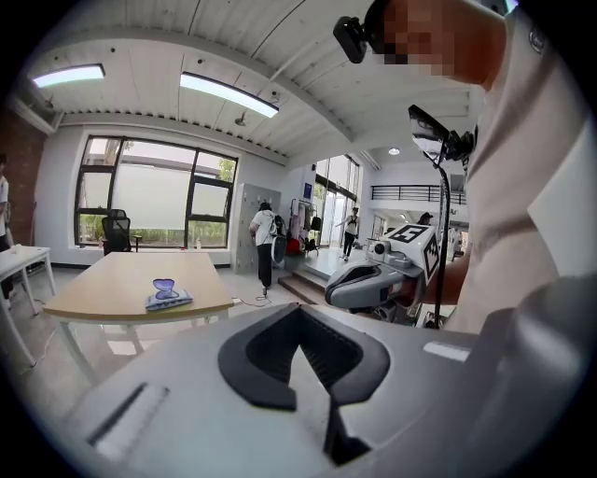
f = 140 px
Which is farther out, pixel 270,158 or pixel 186,272?
Pixel 270,158
Of pixel 289,260 and pixel 284,284, which lies nearer to the camera?
Pixel 284,284
Distance of pixel 377,285 from the lens (meters)?
Approx. 0.15 m
Camera-to-pixel 188,237 range (meters)?
Approx. 2.77 m
Depth estimate for pixel 247,151, please. Measure in meters.
Approx. 3.06 m
